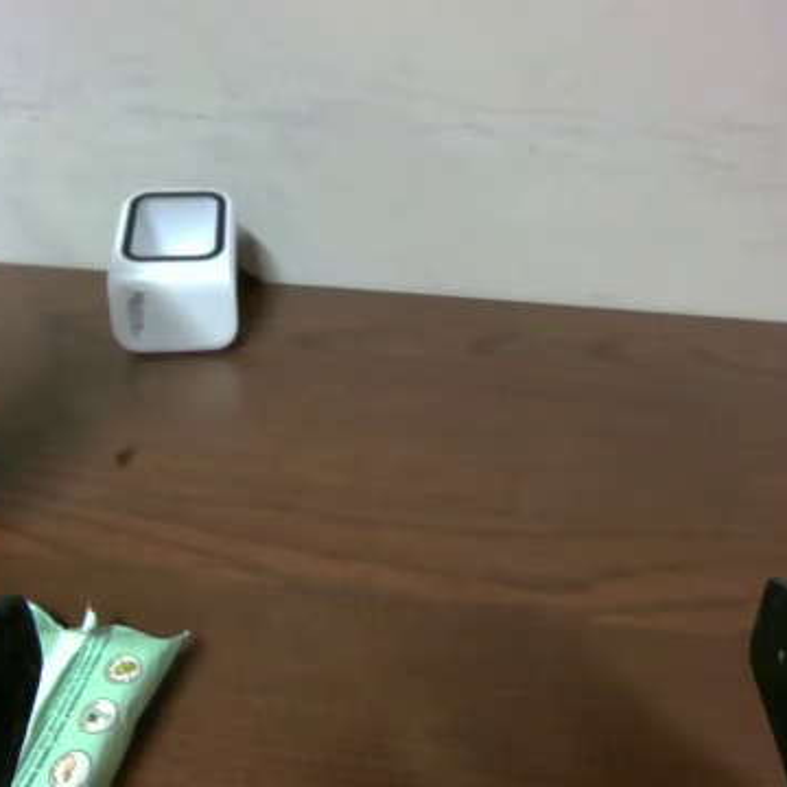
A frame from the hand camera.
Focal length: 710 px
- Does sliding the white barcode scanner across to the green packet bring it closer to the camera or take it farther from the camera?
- Closer
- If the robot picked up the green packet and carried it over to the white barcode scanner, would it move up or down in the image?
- Up
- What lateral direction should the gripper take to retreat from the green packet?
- Right
